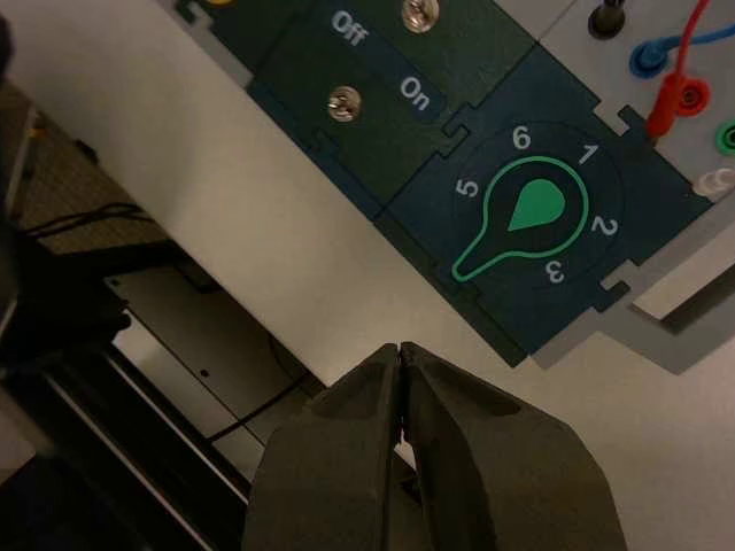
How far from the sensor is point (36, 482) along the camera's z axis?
340mm

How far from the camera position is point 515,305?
228mm

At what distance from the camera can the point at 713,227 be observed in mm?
197

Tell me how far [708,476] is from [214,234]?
0.37 meters

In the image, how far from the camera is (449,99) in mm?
224

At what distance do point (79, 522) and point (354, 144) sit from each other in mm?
312

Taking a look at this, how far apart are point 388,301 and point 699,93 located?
21.1 cm

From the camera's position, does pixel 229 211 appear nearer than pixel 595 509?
No

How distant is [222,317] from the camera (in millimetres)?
586

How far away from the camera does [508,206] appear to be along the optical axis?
0.678 feet

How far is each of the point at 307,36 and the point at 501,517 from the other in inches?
9.31

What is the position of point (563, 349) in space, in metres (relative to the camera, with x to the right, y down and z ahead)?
(0.091, 0.034, 0.225)

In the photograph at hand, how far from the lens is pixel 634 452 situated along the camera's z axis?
11.91 inches

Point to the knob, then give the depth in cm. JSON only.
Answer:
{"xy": [532, 211], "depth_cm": 19.9}

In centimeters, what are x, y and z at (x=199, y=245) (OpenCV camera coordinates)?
(-13.2, -2.4, 38.5)

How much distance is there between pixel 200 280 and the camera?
24.40 inches

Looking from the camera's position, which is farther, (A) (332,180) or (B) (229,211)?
(B) (229,211)

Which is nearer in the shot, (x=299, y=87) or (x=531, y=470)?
(x=531, y=470)
